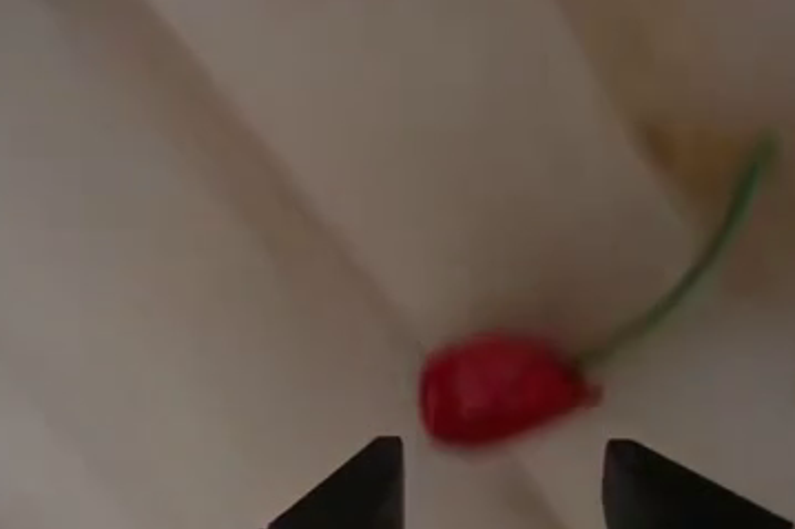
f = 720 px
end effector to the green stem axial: 19 mm
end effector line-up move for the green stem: 16 mm right and 12 mm up
